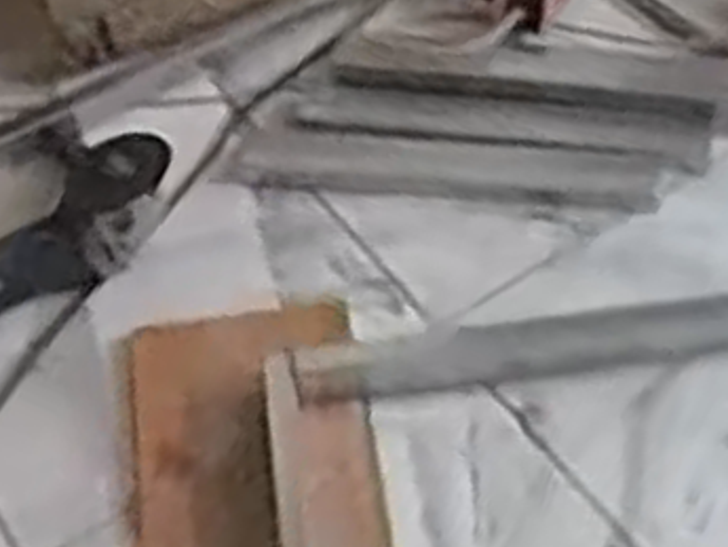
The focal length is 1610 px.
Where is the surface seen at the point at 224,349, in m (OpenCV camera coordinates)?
(-0.134, 0.073, 1.544)

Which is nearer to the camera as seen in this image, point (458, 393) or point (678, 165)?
point (458, 393)

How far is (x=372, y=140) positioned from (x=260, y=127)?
132 mm

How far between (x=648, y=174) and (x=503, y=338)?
276mm

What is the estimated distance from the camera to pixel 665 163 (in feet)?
5.50

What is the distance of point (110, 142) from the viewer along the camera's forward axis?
1719 mm

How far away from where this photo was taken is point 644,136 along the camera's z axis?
1.70 metres

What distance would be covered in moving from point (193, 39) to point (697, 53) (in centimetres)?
55.9

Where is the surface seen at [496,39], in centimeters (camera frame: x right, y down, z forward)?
(14.7, -26.0, 178.2)

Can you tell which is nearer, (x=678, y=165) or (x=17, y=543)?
(x=17, y=543)

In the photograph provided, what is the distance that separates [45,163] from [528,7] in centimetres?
56.4

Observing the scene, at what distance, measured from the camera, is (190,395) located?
1507mm

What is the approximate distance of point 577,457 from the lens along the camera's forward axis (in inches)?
57.55

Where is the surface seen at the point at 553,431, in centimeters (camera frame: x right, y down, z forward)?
(17.2, 14.3, 146.2)

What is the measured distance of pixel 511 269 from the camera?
5.209 ft

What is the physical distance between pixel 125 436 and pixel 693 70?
0.74 meters

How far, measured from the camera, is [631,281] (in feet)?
5.13

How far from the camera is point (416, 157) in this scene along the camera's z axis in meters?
1.70

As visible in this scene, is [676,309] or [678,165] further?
[678,165]

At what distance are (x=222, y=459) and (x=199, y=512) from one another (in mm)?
53

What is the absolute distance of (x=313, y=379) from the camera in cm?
149.3
